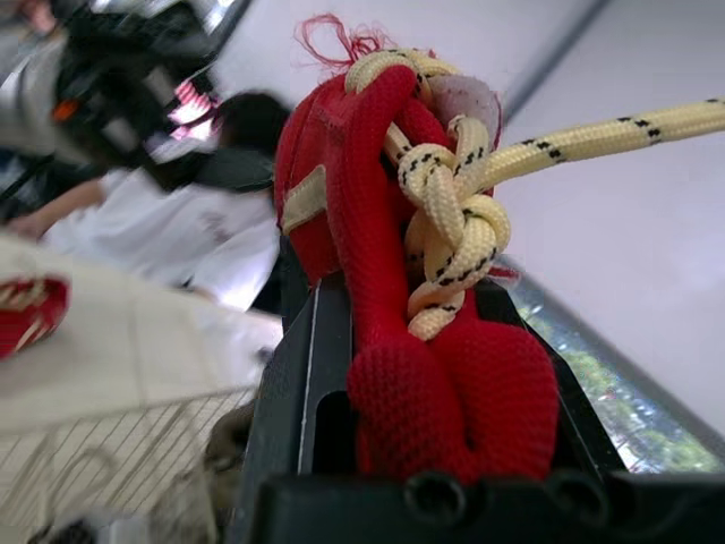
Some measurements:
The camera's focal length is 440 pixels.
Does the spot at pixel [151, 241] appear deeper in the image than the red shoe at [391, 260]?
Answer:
Yes
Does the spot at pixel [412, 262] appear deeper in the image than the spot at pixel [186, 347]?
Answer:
No
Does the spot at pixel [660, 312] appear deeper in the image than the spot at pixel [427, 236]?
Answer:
Yes
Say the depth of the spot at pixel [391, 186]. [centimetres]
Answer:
7.7
